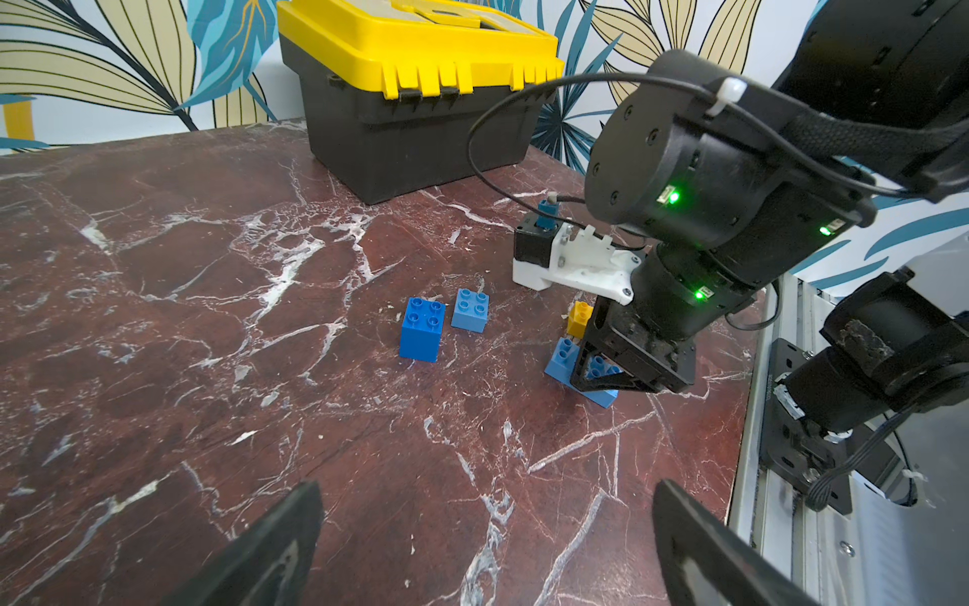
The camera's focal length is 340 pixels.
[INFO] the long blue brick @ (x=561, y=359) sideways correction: right by 7 centimeters
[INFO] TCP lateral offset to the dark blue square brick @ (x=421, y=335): left by 5 centimeters
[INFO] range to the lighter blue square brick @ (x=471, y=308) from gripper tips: 24 centimeters
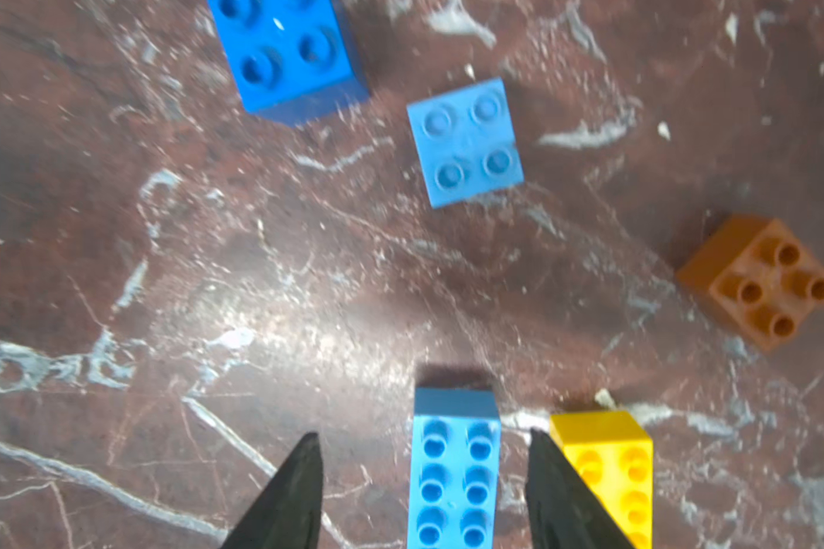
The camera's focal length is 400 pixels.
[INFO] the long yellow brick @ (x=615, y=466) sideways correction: right by 7 centimeters
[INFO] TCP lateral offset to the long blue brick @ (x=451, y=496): right by 1 centimeter
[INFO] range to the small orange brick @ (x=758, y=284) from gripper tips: 12 centimeters
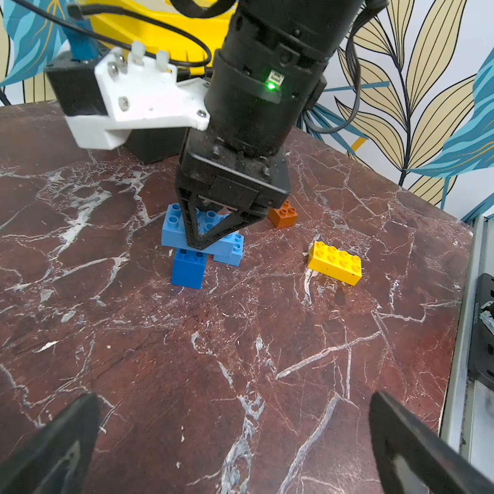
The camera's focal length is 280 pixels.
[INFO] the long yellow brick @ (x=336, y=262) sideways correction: right by 13 centimeters
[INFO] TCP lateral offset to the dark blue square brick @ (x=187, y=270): left by 4 centimeters
